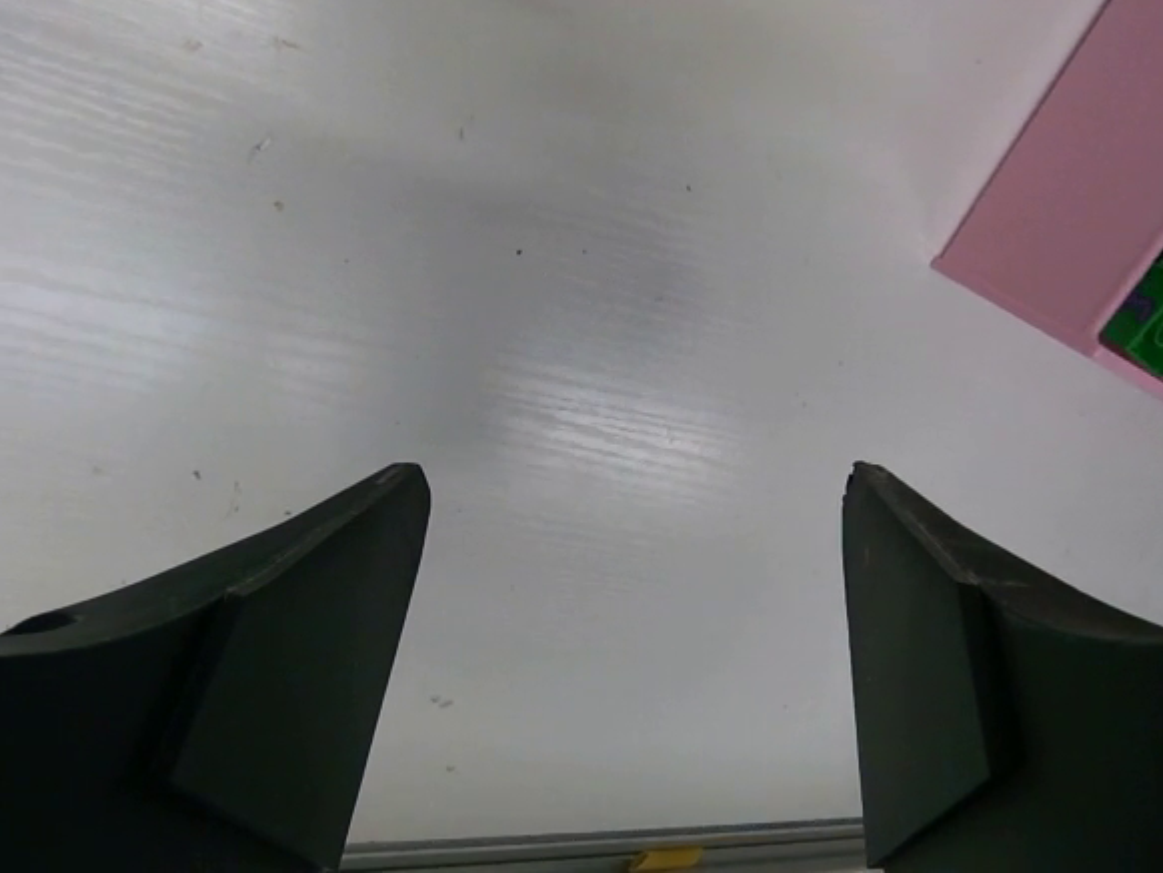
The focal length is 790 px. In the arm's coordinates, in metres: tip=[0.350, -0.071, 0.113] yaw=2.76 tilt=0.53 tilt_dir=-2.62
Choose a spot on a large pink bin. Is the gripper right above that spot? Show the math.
Large pink bin: at (1079, 173)
Spot straight below the gripper: (504, 306)
Offset right in the picture ≈ 0.172 m
Offset up in the picture ≈ 0.037 m
Picture right, in the arm's axes = (cos(yaw), sin(yaw)) = (cos(2.76), sin(2.76)) = (-0.928, 0.372)
Picture up, in the arm's axes = (-sin(yaw), cos(yaw)) = (-0.372, -0.928)
Move = offset right × picture right + offset up × picture up = 0.172 × (-0.928, 0.372) + 0.037 × (-0.372, -0.928) = (-0.173, 0.030) m
New position = tip + move = (0.350, -0.071) + (-0.173, 0.030) = (0.177, -0.041) m
Distance to move = √((-0.173)² + 0.030²) = 0.176 m
Lined up (within 0.02 m)? 0.176 ≥ 0.02, so no
